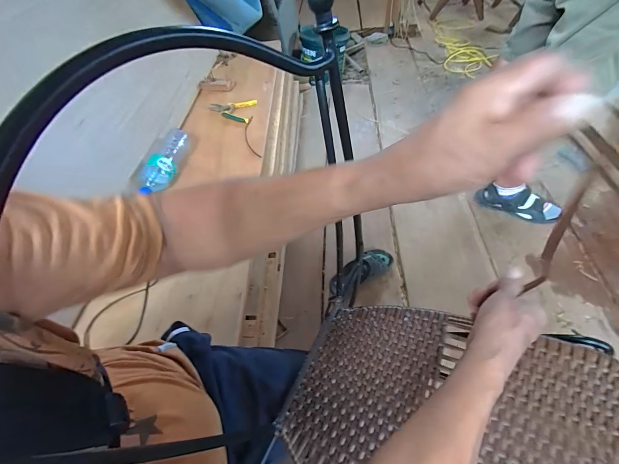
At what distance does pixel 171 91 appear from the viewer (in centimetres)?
124.3

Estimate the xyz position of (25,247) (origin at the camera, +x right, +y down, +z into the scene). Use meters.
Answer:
(-0.187, 0.010, 0.202)

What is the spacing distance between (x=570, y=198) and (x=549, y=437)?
1232mm

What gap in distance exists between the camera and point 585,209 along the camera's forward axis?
116.7 centimetres

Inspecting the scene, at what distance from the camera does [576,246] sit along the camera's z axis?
107.6cm

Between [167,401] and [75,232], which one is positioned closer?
[75,232]

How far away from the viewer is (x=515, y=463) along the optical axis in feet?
1.20

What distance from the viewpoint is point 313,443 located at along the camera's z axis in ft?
1.34

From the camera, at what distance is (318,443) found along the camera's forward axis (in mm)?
406

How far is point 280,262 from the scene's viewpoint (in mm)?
972

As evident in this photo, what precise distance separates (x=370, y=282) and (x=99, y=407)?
84.6 centimetres

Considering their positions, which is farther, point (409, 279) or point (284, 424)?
point (409, 279)

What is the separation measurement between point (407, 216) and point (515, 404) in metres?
0.88

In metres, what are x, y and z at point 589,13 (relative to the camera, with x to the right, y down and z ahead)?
(0.669, -0.522, 0.731)

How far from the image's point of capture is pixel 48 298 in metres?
0.22

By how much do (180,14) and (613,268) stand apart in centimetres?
188.3

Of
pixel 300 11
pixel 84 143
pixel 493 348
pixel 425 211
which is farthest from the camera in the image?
pixel 300 11

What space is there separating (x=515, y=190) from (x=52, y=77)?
1.34 meters

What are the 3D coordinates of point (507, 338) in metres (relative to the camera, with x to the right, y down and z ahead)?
(0.195, 0.105, 0.303)

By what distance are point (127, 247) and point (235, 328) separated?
0.47 meters

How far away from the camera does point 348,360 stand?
1.528 ft

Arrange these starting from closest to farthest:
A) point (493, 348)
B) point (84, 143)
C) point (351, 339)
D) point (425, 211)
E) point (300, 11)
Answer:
point (493, 348) < point (351, 339) < point (84, 143) < point (425, 211) < point (300, 11)

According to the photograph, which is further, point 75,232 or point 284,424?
point 284,424
